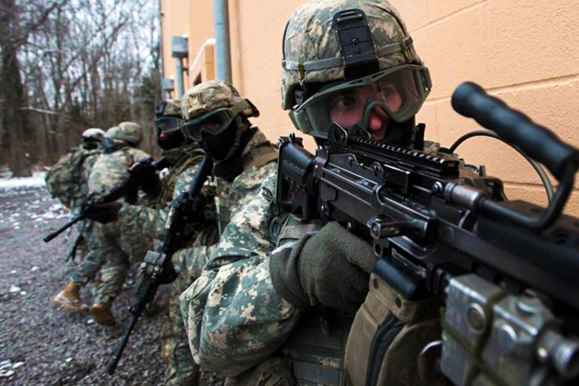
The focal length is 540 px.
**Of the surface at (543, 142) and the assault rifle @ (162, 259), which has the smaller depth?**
The surface at (543, 142) sits closer.

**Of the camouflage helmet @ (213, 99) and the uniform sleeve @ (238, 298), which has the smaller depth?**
The uniform sleeve sits closer.

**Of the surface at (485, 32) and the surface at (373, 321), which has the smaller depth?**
The surface at (373, 321) sits closer.

